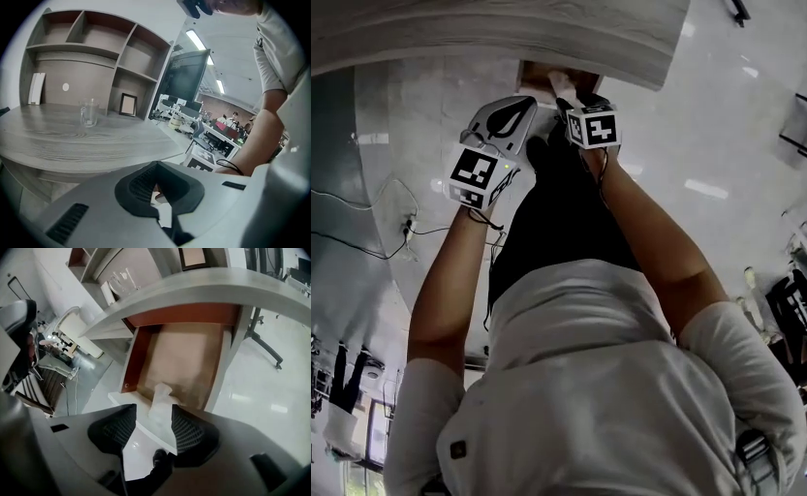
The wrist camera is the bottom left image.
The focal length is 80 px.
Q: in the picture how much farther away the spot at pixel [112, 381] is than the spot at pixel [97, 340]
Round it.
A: 13 cm
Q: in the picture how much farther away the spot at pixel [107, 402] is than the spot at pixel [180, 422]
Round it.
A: 56 cm
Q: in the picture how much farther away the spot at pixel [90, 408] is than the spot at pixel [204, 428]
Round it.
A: 63 cm
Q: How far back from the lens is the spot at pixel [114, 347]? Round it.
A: 76 cm
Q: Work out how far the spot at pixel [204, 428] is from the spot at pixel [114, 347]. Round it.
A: 88 cm
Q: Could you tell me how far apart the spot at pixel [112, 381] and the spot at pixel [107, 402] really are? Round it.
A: 20 cm
